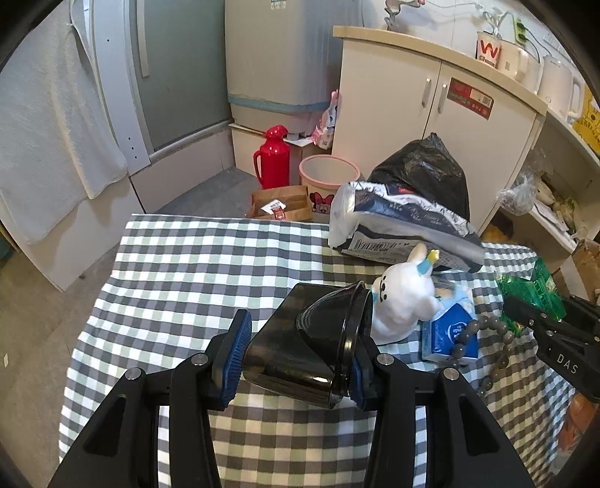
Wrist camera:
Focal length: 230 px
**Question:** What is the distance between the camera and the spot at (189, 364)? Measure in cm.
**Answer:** around 7.2 centimeters

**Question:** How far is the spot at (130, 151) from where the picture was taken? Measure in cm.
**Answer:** around 74.3 centimeters

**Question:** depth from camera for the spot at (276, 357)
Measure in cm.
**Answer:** around 9.1 centimeters

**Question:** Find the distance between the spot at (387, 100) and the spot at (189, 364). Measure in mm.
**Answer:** around 860 millimeters

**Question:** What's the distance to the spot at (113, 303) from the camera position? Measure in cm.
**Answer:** around 16.5 centimeters

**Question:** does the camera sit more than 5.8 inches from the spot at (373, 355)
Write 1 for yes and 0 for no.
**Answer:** 0

